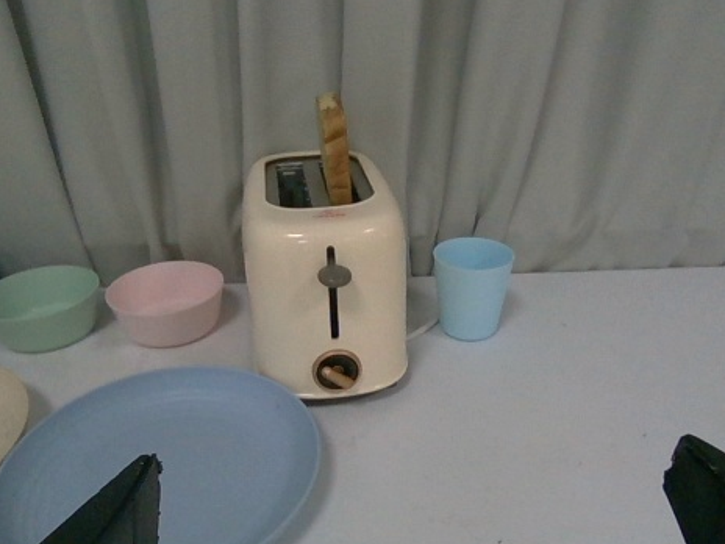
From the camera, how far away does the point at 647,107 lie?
0.640 metres

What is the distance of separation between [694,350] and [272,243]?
1.375ft

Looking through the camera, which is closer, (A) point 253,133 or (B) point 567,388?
(B) point 567,388

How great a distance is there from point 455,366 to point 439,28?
1.036 feet

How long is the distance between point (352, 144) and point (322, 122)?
0.115 metres

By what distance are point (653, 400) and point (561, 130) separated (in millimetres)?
282

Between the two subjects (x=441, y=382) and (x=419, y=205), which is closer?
(x=441, y=382)

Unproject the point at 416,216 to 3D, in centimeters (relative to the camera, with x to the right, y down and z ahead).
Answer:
(5.8, -6.0, 68.8)

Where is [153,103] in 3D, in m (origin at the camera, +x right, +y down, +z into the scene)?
(-0.206, -0.165, 0.618)

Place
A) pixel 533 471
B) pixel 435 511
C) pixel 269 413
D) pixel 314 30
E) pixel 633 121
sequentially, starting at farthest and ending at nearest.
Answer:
pixel 633 121 → pixel 314 30 → pixel 269 413 → pixel 533 471 → pixel 435 511

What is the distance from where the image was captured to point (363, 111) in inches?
24.26

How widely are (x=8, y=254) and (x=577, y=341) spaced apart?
2.034ft

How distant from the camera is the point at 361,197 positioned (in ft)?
1.735

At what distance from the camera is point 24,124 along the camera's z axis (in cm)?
61.1

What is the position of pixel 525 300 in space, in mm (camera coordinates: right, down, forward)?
(178, 32, 686)

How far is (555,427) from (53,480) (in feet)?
1.276

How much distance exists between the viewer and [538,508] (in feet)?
1.400

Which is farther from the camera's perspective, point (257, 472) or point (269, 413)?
point (269, 413)

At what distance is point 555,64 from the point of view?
618 mm

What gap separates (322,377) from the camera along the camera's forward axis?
19.64 inches

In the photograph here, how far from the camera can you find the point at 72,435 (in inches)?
18.49

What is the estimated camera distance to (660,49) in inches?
24.12

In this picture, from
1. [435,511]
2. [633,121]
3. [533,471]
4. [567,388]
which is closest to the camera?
[435,511]
